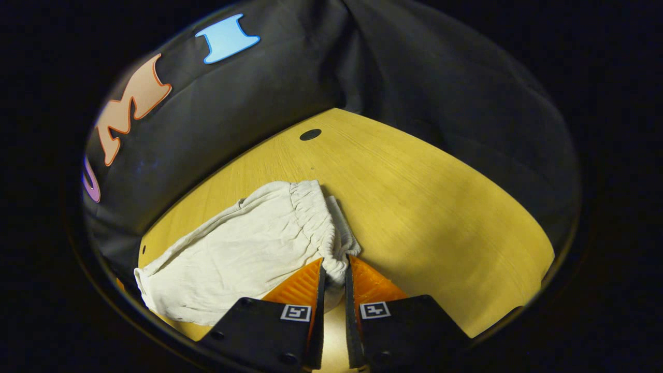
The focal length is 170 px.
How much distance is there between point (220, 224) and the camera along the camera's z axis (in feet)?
0.701

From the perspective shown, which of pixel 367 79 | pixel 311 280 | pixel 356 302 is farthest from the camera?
pixel 367 79

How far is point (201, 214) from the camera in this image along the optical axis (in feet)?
0.934

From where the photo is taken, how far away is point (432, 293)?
0.094 meters

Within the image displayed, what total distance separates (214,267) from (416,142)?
0.367 m

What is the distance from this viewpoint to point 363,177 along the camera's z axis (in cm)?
21.7

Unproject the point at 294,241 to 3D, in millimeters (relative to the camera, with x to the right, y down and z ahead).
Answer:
(-39, 60, 160)

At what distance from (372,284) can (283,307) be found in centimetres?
5.8

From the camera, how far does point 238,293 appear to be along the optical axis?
0.129 metres

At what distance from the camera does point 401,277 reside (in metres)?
0.117

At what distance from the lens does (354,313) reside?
6.1 centimetres

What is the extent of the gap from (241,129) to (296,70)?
0.814 feet

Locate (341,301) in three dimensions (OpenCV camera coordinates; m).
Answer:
(0.007, 0.102, 0.107)

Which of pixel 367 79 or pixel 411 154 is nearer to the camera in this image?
pixel 411 154

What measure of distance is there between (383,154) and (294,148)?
0.194 metres

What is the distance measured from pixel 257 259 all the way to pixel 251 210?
86 mm

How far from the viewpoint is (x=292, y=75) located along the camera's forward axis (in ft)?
1.151

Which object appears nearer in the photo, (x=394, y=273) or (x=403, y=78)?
(x=394, y=273)

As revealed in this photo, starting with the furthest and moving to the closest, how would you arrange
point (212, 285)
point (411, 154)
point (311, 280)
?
point (411, 154) > point (212, 285) > point (311, 280)

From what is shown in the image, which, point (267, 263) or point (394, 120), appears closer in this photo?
point (267, 263)

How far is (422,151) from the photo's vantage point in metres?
0.215

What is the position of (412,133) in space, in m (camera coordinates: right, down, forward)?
(0.330, -0.267, 0.590)

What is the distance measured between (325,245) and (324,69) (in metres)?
0.538
